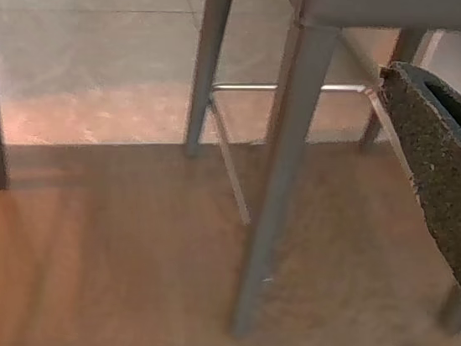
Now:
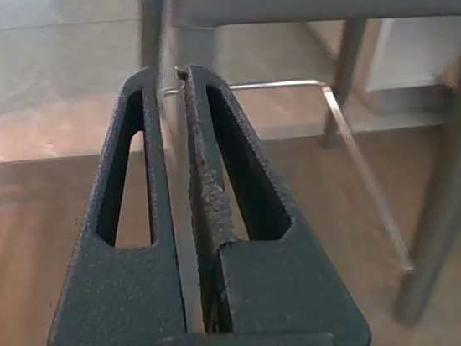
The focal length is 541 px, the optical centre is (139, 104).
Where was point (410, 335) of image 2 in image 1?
[451, 342]
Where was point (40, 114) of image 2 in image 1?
[77, 99]
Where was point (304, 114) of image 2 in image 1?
[340, 119]
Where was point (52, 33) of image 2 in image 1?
[84, 18]
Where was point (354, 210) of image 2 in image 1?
[393, 216]
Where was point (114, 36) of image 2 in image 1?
[146, 26]
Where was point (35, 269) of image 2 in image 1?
[82, 254]
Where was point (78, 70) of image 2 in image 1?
[112, 57]
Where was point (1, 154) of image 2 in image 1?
[40, 137]
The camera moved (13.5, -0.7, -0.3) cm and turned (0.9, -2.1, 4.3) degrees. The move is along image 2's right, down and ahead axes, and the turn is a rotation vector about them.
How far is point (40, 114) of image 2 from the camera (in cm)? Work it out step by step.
Same point in image 1: (77, 99)
Lens distortion: small
Corrected for the turn = (77, 99) rotated by (-0.9, 2.1, -4.3) degrees = (97, 111)
Shift in x = 97 - 40 = 57 px
Pixels from centre = 97 - 139 = -42 px
Depth = (focal length · move right - pixels from centre · move ahead) / shift = (541 · 13.5 - (-42) · (-0.3)) / 57 = (7303.5 - 12.6) / 57 = 7290.9 / 57 = 127.9 cm
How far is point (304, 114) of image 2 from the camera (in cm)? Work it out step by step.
Same point in image 1: (340, 119)
Lens distortion: small
Corrected for the turn = (340, 119) rotated by (-0.9, 2.1, -4.3) degrees = (364, 112)
Shift in x = 364 - 304 = 60 px
Pixels from centre = 364 - 139 = 225 px
Depth = (focal length · move right - pixels from centre · move ahead) / shift = (541 · 13.5 - 225 · (-0.3)) / 60 = (7303.5 - (-67.5)) / 60 = 7371 / 60 = 122.8 cm
